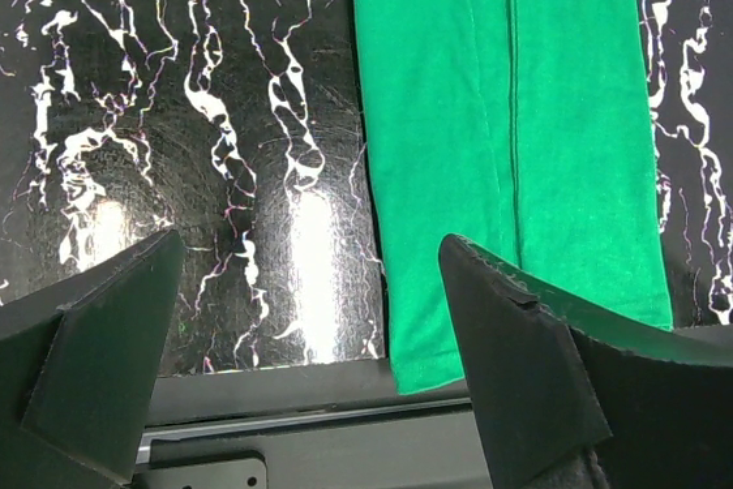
What's the left-right separation from the fingertips to the green fabric near (505,102) in mm? A rough figure will do. Say it as you would aloud.
Answer:
right by one hundred thirty-eight millimetres
Is the green fabric near (505,102) still farther away than 110 millimetres along the line the tool tip is pointing?
Answer:
yep
